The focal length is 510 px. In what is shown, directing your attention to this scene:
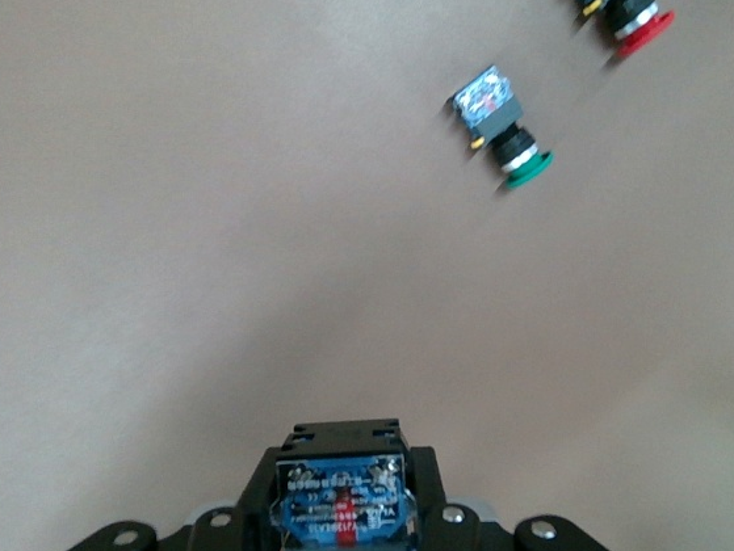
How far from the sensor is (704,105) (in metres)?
0.37

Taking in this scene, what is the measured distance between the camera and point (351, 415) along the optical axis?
422 millimetres

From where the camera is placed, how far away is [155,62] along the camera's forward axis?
34.6 cm

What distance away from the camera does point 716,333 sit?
1.379ft

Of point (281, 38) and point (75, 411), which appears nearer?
point (281, 38)

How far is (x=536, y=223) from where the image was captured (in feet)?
1.27

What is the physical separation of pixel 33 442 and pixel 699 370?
563mm

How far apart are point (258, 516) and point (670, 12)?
0.38m

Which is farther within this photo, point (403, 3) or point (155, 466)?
point (155, 466)

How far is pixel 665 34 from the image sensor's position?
14.04 inches

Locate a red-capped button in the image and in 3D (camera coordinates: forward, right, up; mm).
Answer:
(636, 16), at (326, 175, 169)

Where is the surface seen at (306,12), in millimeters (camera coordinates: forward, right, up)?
(343, -40, 176)

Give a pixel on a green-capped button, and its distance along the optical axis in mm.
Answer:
(511, 155), 348 mm

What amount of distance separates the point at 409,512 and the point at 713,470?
1.519 feet

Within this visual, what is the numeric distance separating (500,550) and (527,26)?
347mm

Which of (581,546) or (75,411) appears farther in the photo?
(75,411)

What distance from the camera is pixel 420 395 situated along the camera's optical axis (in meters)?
0.42

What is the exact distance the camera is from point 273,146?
0.36m

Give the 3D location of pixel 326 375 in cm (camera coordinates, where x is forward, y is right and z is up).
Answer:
(41.2, -3.3, -8.1)
